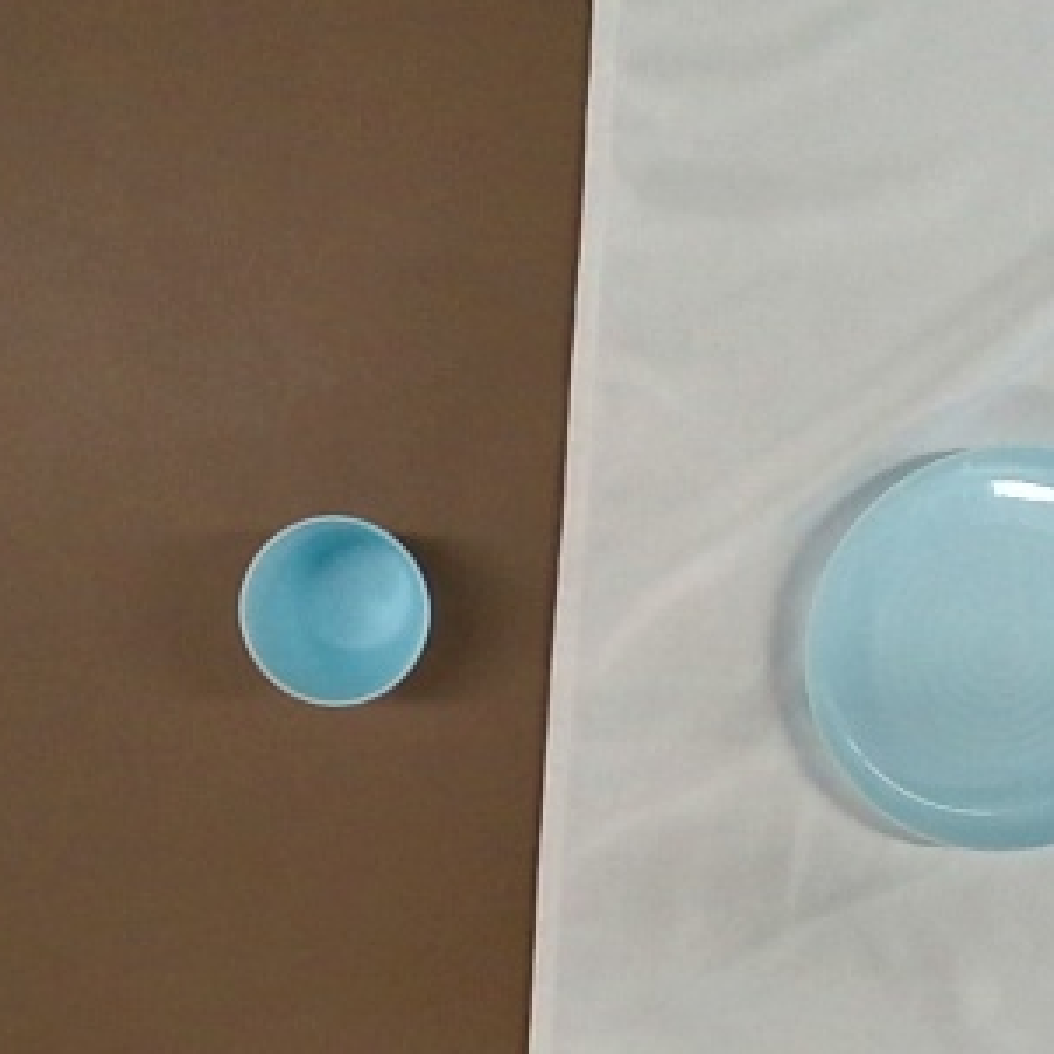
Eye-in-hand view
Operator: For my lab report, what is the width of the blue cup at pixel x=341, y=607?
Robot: 8.5 centimetres.
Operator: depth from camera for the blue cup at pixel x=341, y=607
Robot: 61.8 centimetres.
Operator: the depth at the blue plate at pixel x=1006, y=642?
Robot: 62.3 centimetres.
